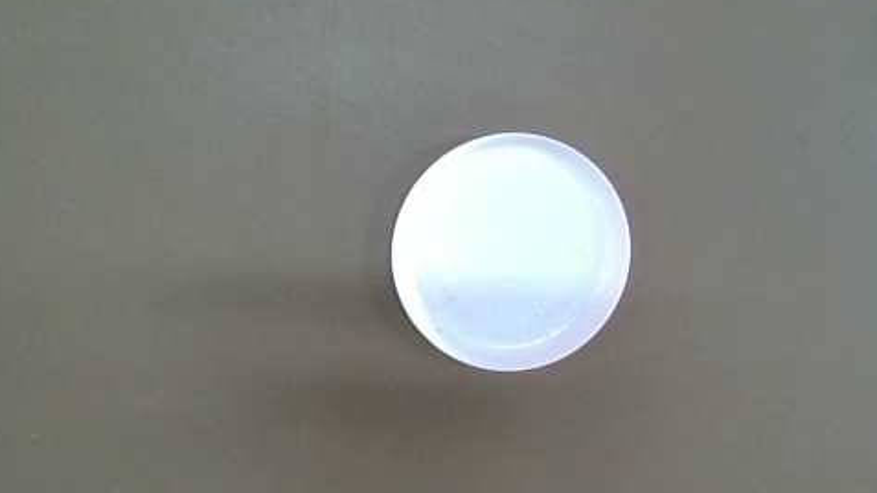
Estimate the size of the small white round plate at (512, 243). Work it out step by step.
Physical span ~ 18.6 cm
Opposite edges: (511, 133), (511, 370)
Span in pixels = 370 - 133 = 237 px
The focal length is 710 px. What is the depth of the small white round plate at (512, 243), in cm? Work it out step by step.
Distance from the camera = focal length * physical span / span in pixels = 710 * 18.6 / 237 = 55.7 cm
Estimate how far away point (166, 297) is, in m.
0.556
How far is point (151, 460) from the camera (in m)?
0.579
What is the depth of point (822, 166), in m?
0.568
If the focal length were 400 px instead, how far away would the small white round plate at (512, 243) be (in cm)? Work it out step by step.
Distance from the camera = focal length * physical span / span in pixels = 400 * 18.6 / 237 = 31.4 cm
